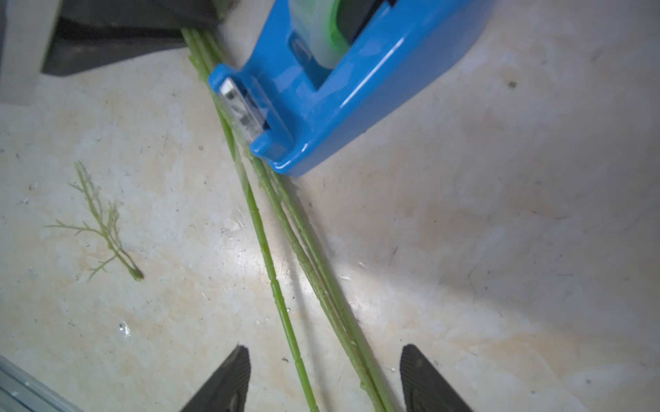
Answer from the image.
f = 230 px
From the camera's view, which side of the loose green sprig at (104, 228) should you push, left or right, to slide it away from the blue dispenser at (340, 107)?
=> Right
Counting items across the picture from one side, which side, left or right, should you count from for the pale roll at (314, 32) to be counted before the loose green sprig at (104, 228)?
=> Right
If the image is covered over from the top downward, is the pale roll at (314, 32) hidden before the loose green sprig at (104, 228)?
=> Yes
